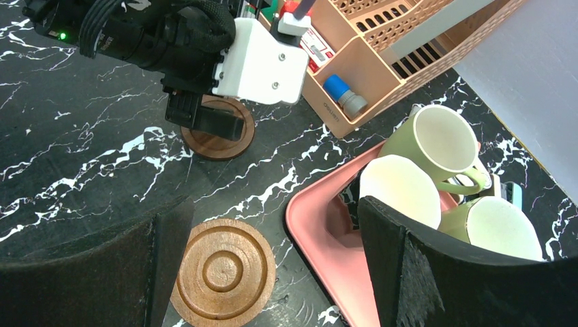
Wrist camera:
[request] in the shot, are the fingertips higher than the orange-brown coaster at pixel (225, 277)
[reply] yes
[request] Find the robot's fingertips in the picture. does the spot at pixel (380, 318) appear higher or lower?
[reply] lower
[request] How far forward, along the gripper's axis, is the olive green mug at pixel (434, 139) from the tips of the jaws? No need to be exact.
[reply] around 16 centimeters
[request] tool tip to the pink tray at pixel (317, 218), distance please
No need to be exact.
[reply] around 21 centimeters
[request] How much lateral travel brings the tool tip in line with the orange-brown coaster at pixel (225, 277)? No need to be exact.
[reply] left 6 centimeters
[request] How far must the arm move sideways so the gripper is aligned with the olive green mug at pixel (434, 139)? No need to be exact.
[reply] right 18 centimeters
